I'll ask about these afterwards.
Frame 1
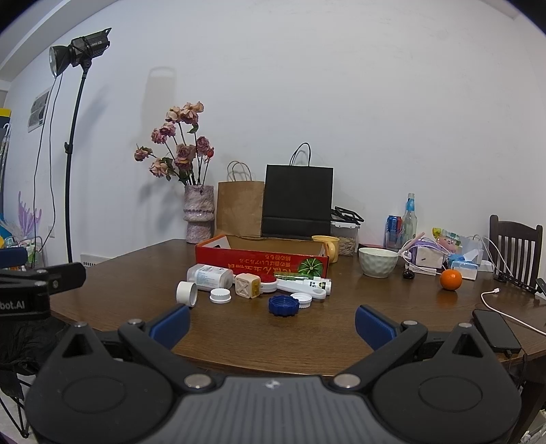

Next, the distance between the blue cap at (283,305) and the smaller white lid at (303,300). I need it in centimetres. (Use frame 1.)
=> Approximately 5.3 cm.
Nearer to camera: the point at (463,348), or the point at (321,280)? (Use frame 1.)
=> The point at (463,348).
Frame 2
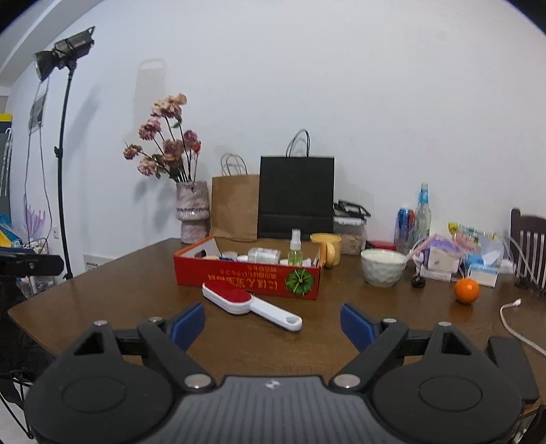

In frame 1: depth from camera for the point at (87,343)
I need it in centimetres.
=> Approximately 6.3 cm.
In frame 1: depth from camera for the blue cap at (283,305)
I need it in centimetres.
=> Approximately 42.3 cm.
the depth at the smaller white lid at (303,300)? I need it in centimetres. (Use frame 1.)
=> Approximately 46.1 cm.
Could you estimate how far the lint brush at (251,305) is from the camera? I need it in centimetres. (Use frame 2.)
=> Approximately 44.4 cm.
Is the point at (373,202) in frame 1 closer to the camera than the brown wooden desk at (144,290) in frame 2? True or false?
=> False.
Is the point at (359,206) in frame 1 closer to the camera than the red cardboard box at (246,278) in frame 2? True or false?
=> False.
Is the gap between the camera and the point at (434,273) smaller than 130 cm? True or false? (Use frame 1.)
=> True.
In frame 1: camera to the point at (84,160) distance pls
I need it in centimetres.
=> Approximately 117.8 cm.
